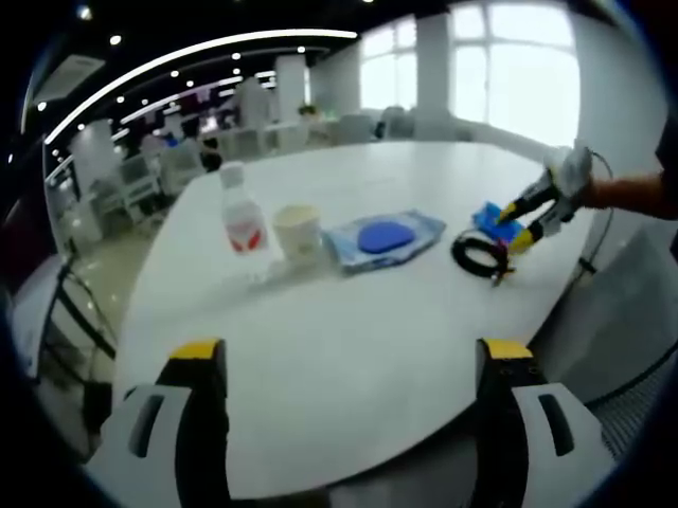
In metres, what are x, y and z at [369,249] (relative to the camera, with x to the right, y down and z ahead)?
(0.036, 0.000, 0.363)

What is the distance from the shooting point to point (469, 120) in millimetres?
2165

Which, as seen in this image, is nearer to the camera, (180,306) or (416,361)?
(416,361)

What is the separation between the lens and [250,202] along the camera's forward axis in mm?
267

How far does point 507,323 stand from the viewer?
238 mm

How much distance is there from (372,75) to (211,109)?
2.94m

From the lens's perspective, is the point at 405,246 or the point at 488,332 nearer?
the point at 488,332

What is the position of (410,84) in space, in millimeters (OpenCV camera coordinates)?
(1001, -2606, 2743)

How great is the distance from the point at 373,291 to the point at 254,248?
0.566ft

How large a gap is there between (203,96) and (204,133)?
792 mm

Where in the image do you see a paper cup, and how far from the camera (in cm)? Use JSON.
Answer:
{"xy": [298, 231], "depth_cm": 30.2}

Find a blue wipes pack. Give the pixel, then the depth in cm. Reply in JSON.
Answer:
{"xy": [384, 238], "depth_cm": 38.8}

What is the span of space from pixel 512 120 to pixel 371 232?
257.7cm

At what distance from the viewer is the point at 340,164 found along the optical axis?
0.82 meters

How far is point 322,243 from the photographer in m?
0.40

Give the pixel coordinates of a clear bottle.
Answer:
(244, 216)

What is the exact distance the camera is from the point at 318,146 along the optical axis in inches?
121.08

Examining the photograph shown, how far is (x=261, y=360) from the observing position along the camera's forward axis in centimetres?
21.9

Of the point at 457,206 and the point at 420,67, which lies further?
the point at 420,67

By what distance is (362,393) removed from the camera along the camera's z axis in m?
0.19
